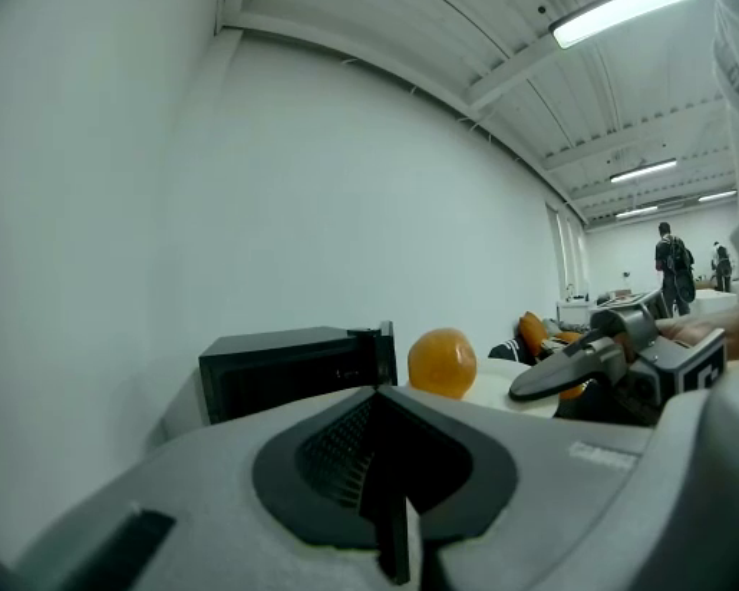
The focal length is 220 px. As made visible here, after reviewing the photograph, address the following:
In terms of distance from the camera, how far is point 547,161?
229.7cm

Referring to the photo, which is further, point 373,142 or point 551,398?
point 373,142

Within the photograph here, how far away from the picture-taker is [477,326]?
56.48 inches

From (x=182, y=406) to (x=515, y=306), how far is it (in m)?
2.325

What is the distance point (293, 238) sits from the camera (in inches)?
33.01

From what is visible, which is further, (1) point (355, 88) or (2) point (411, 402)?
(1) point (355, 88)

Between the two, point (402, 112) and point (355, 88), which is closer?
point (355, 88)

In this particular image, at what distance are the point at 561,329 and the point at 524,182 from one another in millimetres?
1863

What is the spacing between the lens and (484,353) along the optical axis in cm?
147.6

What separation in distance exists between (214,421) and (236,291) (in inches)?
19.32

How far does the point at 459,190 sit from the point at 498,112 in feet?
4.404

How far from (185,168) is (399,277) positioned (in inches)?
42.67

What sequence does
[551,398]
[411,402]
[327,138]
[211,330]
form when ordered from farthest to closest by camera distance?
[327,138] > [211,330] > [551,398] > [411,402]

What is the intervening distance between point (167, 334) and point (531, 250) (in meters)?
2.980

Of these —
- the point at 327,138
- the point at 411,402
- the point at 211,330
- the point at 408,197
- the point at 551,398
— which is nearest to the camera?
the point at 411,402

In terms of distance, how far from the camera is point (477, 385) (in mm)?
207

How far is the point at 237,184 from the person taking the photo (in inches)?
28.65

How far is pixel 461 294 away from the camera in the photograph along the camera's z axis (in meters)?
1.359

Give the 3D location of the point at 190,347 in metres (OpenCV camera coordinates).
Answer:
(-0.612, 0.187, 0.608)

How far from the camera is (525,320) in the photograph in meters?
1.708

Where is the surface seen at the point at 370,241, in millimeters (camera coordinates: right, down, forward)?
(7, -263, 1033)

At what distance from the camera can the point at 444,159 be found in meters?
1.413

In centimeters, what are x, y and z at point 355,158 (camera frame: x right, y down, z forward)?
(-7.5, -72.9, 102.4)
